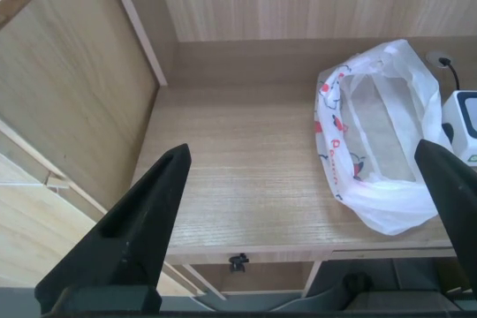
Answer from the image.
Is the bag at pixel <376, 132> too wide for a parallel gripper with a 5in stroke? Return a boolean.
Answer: True
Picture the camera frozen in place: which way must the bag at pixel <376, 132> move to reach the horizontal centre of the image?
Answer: Left.
